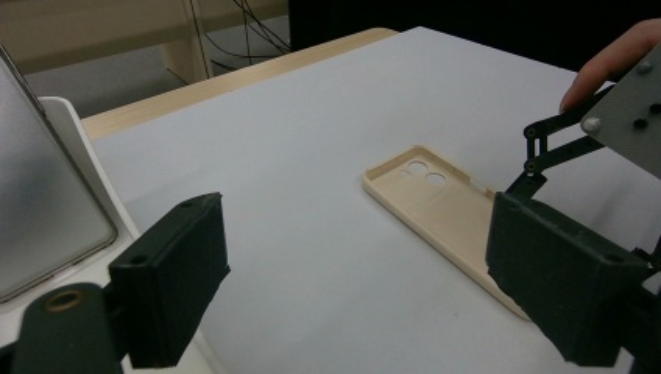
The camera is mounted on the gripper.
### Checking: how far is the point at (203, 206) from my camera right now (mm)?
~89 millimeters

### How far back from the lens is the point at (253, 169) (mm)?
~313 millimeters

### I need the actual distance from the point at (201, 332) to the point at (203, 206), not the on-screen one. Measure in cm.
~13.9 centimeters

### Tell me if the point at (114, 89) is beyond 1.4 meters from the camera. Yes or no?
yes

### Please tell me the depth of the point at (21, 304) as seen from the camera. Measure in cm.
~21.0 centimeters

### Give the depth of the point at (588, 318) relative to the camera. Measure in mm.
~64 millimeters

